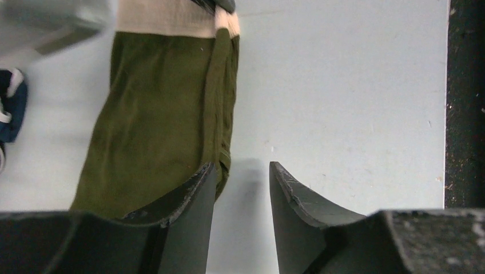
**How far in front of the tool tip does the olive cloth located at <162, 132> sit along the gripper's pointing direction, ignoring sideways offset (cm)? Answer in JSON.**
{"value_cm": 4.8}

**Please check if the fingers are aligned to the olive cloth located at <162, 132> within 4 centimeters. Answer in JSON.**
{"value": false}

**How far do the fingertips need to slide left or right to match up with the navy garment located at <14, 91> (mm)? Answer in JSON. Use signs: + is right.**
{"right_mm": -274}

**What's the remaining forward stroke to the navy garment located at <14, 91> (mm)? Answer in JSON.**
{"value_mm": 151}

